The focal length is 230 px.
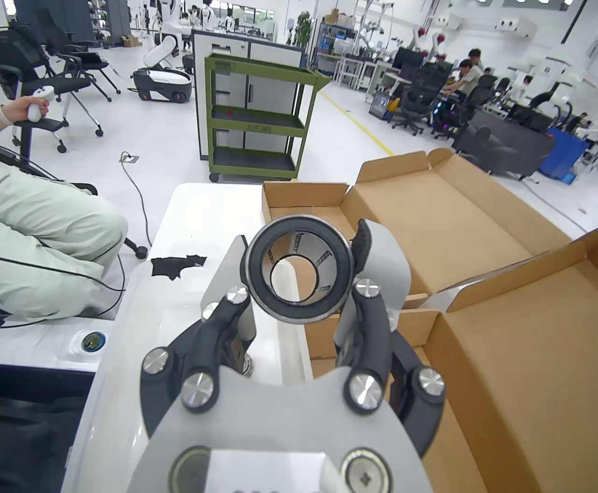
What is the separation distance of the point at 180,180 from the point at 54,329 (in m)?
1.305

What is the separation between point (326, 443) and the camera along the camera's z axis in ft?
0.161

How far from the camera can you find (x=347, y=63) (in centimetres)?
463.2

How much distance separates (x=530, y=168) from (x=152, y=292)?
3.969m

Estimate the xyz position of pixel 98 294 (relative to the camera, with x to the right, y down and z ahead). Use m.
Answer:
(-0.549, 0.160, 0.615)

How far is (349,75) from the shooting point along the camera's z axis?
15.726ft

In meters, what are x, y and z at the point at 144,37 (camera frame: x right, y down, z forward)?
(-3.276, -4.504, 4.620)

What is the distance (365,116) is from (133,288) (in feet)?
13.624

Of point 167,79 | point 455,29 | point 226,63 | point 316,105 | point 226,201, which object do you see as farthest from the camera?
point 455,29

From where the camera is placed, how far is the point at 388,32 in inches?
182.83

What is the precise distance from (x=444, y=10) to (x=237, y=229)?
24.811 feet

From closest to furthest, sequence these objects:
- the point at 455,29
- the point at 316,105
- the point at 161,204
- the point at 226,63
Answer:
the point at 226,63 < the point at 161,204 < the point at 316,105 < the point at 455,29

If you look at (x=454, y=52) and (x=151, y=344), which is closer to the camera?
(x=151, y=344)

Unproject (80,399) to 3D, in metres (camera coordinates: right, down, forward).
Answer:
(-0.477, 0.364, 0.462)

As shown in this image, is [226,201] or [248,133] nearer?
[226,201]

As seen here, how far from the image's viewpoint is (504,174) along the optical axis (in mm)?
2751

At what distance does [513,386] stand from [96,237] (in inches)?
36.64

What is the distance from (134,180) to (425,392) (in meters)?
1.908

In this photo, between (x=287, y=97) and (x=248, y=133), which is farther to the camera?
(x=248, y=133)

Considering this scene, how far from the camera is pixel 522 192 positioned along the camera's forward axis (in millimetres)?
2527

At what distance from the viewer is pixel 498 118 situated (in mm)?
2395

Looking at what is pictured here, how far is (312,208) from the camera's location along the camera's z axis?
1.806 ft

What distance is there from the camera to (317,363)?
302 millimetres
